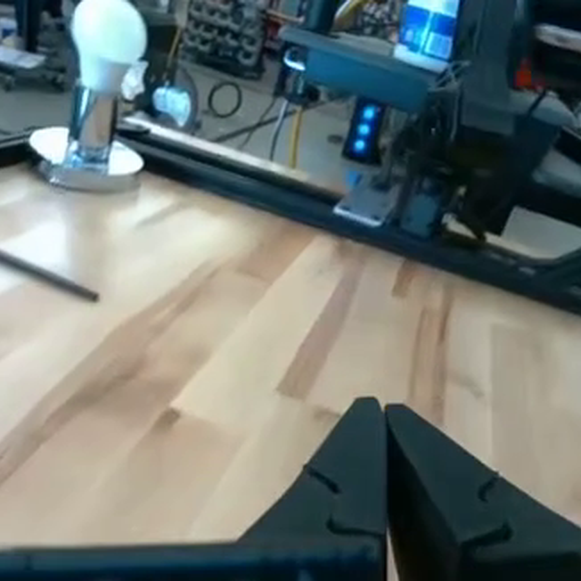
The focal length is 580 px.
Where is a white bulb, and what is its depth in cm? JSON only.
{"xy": [111, 32], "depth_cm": 46.6}
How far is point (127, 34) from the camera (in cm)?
47.2
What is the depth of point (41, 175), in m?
0.51
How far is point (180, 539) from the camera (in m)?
0.23
